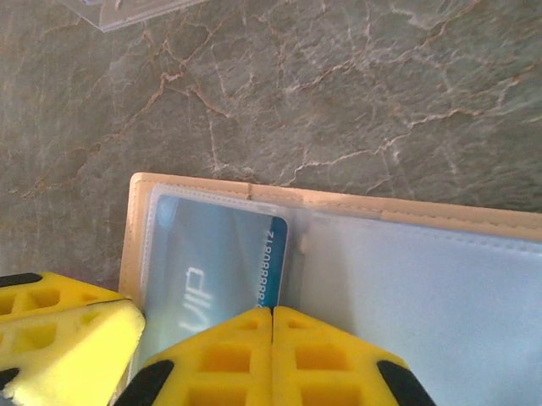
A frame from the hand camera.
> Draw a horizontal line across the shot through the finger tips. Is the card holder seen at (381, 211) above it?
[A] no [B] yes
[B]
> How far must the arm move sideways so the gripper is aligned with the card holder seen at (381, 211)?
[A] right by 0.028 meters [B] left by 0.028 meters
[A]
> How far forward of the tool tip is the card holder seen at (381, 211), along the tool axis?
0.009 meters
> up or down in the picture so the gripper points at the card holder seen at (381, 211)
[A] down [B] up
[B]
